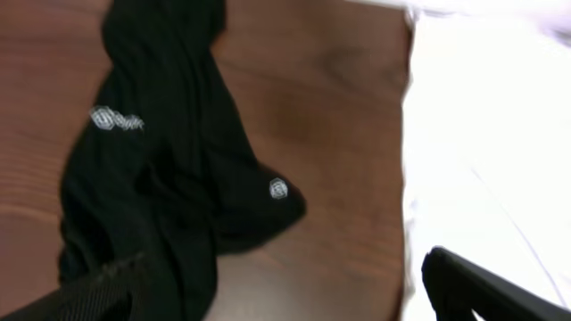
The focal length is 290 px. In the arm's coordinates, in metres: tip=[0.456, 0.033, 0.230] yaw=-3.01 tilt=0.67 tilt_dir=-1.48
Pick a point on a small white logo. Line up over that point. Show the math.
Small white logo: pixel (108, 119)
Going straight down, the gripper lands at: (279, 235)
Gap right in the picture ≈ -0.202 m
Gap up in the picture ≈ 0.131 m
Picture right, in the arm's axes = (cos(yaw), sin(yaw)) = (cos(-3.01), sin(-3.01)) = (-0.991, -0.131)
Picture up, in the arm's axes = (-sin(yaw), cos(yaw)) = (0.131, -0.991)
Move = gap right × picture right + gap up × picture up = -0.202 × (-0.991, -0.131) + 0.131 × (0.131, -0.991) = (0.217, -0.103) m
Goal = tip + move = (0.456, 0.033) + (0.217, -0.103) = (0.673, -0.070) m
Distance to move = √(0.217² + (-0.103)²) = 0.240 m
Lined up before moving (within 0.02 m)? 0.240 ≥ 0.02, so no
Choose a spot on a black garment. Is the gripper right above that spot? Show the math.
Black garment: pixel (173, 197)
Going straight down, the gripper lands at: (279, 235)
Gap right in the picture ≈ -0.108 m
Gap up in the picture ≈ 0.037 m
Picture right, in the arm's axes = (cos(yaw), sin(yaw)) = (cos(-3.01), sin(-3.01)) = (-0.991, -0.131)
Picture up, in the arm's axes = (-sin(yaw), cos(yaw)) = (0.131, -0.991)
Move = gap right × picture right + gap up × picture up = -0.108 × (-0.991, -0.131) + 0.037 × (0.131, -0.991) = (0.112, -0.023) m
Goal = tip + move = (0.456, 0.033) + (0.112, -0.023) = (0.568, 0.010) m
Distance to move = √(0.112² + (-0.023)²) = 0.114 m
Lined up (within 0.02 m)? 0.114 ≥ 0.02, so no
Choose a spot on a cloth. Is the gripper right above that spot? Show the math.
Cloth: pixel (486, 102)
Going straight down, the gripper lands at: (279, 235)
Gap right in the picture ≈ 0.259 m
Gap up in the picture ≈ 0.161 m
Picture right, in the arm's axes = (cos(yaw), sin(yaw)) = (cos(-3.01), sin(-3.01)) = (-0.991, -0.131)
Picture up, in the arm's axes = (-sin(yaw), cos(yaw)) = (0.131, -0.991)
Move = gap right × picture right + gap up × picture up = 0.259 × (-0.991, -0.131) + 0.161 × (0.131, -0.991) = (-0.236, -0.193) m
Goal = tip + move = (0.456, 0.033) + (-0.236, -0.193) = (0.220, -0.160) m
Distance to move = √((-0.236)² + (-0.193)²) = 0.305 m
Lined up (within 0.02 m)? 0.305 ≥ 0.02, so no
